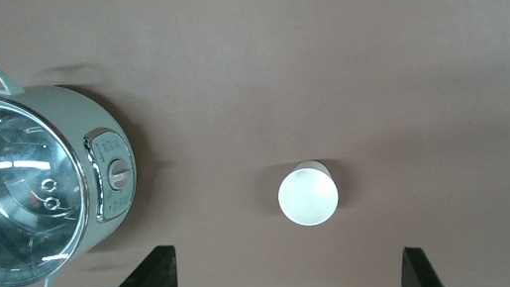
From the jaws, how far left or right is the white cup seen at x=308, y=193?
From here, 0.4 cm right.
Measured only along the gripper's pointing direction, how far away from the fingertips is the white cup seen at x=308, y=193?
32.2 cm forward.
